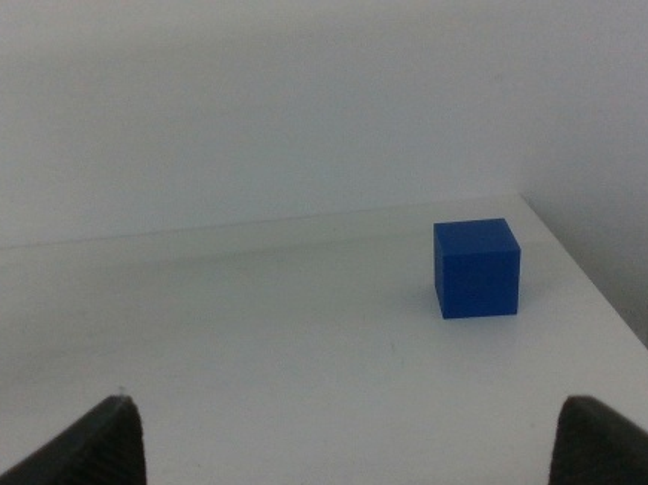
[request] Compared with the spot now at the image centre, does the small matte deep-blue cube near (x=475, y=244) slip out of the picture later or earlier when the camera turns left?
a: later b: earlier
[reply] b
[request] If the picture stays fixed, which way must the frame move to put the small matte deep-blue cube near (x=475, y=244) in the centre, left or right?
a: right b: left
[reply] a
